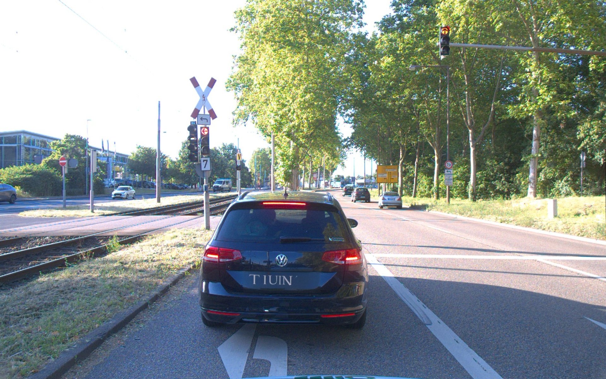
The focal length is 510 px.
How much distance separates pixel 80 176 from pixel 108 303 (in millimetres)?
70714

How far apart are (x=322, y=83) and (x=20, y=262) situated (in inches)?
1075

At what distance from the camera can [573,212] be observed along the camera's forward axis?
2135 centimetres

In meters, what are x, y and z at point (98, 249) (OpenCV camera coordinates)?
(-4.96, 1.44, 12.11)

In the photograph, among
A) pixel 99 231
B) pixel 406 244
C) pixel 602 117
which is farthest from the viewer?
pixel 602 117

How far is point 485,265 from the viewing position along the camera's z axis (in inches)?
407

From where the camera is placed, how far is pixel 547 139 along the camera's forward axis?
38.0m

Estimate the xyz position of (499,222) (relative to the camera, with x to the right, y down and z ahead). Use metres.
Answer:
(8.87, 1.59, 23.64)

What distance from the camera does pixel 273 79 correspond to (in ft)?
122

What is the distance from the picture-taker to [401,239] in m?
15.2

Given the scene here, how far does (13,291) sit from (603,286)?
30.1 ft

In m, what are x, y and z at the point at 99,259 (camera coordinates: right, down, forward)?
(-4.14, 1.38, 10.12)

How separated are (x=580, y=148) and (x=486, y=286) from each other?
2914cm

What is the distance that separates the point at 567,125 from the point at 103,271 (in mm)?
35420

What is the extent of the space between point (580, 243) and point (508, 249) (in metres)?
3.36

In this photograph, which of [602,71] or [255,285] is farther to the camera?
[602,71]

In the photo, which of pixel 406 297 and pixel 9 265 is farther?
pixel 9 265

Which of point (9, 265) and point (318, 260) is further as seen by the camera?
point (9, 265)

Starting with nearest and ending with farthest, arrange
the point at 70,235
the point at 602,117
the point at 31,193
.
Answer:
the point at 70,235 < the point at 602,117 < the point at 31,193

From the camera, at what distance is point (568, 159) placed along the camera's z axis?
40757 millimetres

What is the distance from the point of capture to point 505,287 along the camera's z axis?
8069 mm

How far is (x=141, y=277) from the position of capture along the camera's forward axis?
7.68 m

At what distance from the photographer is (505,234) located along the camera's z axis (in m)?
17.9
